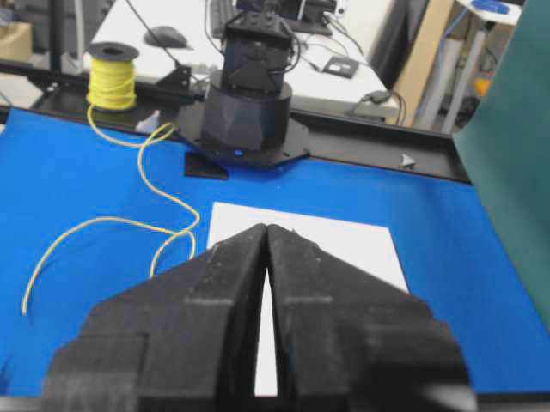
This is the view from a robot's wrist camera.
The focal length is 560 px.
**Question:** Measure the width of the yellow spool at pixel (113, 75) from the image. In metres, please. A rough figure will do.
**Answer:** Close to 0.07 metres.

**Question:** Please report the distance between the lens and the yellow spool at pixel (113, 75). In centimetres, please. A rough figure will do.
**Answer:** I'd estimate 82 centimetres.

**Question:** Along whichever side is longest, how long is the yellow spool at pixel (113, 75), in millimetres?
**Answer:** It comes to about 104 millimetres.

